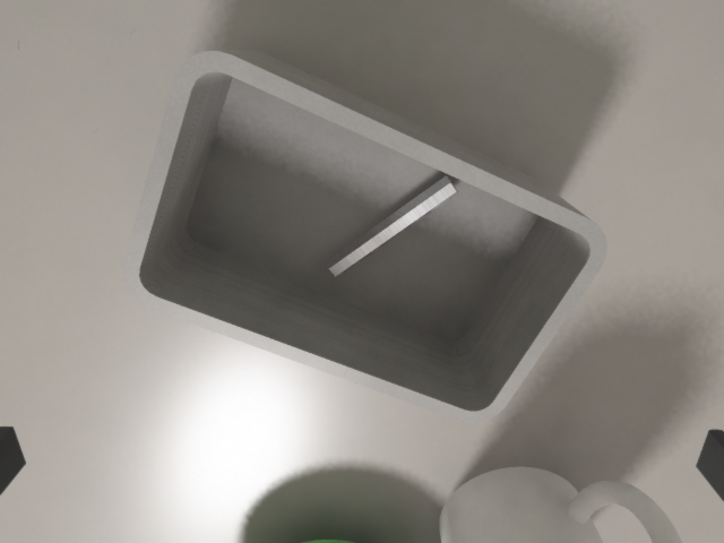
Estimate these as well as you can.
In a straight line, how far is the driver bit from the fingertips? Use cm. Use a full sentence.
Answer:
Measured at the fingertips, my distance to the driver bit is 12.2 cm.
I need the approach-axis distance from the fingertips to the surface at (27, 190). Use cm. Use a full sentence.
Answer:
The fingertips would come level with the surface at (27, 190) after a forward move of 13.2 cm.
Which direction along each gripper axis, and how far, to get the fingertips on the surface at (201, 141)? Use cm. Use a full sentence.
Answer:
Along the gripper's own axes, the surface at (201, 141) is offset from the fingertips by 5.5 cm left, 2.9 cm up and 11.3 cm forward.
